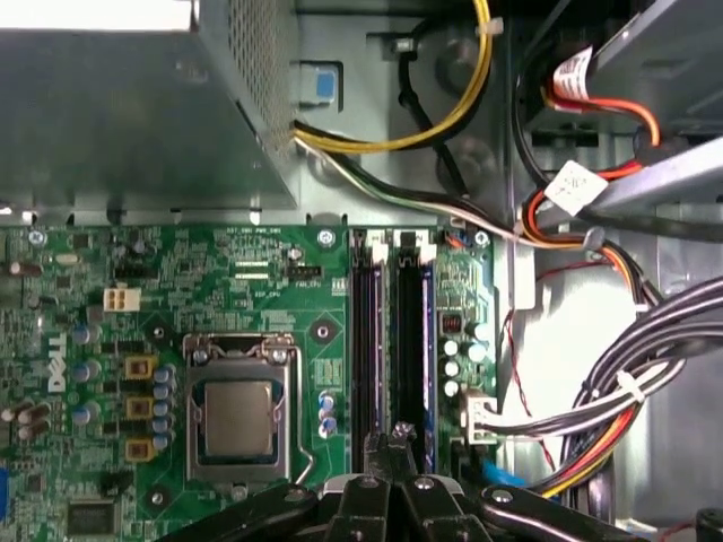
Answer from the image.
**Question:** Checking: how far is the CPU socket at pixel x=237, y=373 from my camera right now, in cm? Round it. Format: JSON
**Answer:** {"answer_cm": 20}

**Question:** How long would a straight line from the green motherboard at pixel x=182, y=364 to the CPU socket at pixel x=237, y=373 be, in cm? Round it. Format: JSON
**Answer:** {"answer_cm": 3}

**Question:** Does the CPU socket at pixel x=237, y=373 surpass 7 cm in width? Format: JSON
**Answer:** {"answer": false}

